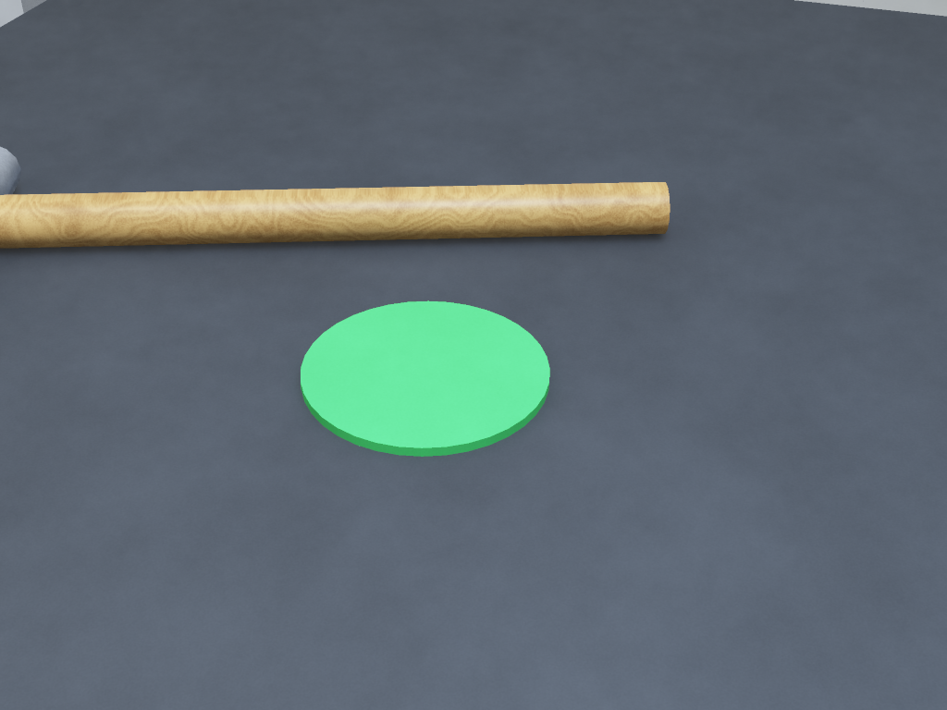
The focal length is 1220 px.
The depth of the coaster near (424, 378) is 19 inches.
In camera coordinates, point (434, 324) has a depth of 20 inches.
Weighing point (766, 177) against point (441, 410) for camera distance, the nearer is point (441, 410).
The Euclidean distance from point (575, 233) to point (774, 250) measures 4 inches.
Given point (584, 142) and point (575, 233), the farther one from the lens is point (584, 142).
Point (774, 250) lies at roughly 23 inches from the camera.
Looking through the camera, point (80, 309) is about 21 inches away.
